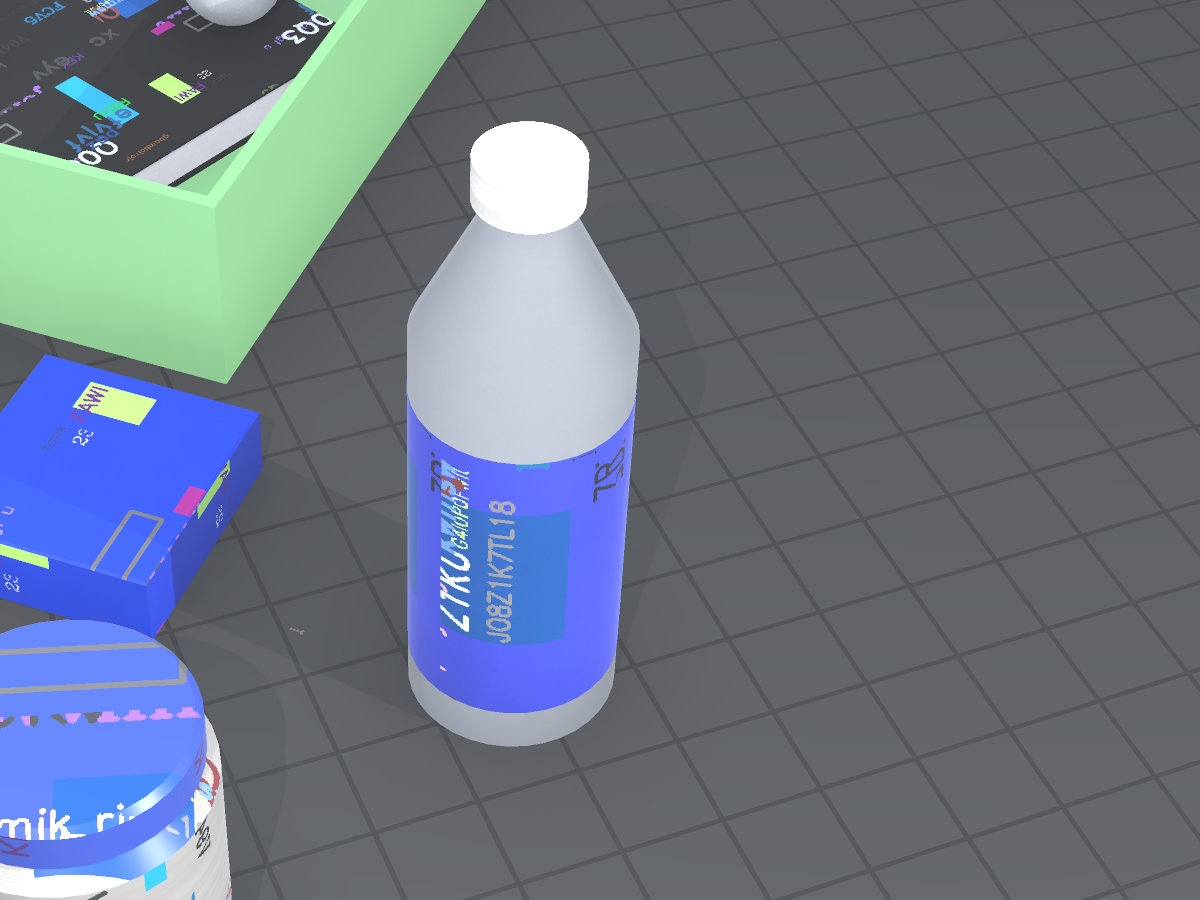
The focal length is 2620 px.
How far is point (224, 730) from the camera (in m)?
0.771
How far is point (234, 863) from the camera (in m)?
0.736
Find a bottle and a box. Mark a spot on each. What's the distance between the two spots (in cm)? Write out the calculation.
Bottle: at (519, 453), depth ≈ 69.0 cm
Box: at (115, 491), depth ≈ 80.3 cm
Offset across the image ≈ 12.8 cm
Depth offset = 80.3 - 69.0 = 11.3 cm
Total distance = √(offset across the image² + depth offset²) = √(12.8² + 11.3²) = 17.1 cm
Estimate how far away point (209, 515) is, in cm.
81.3
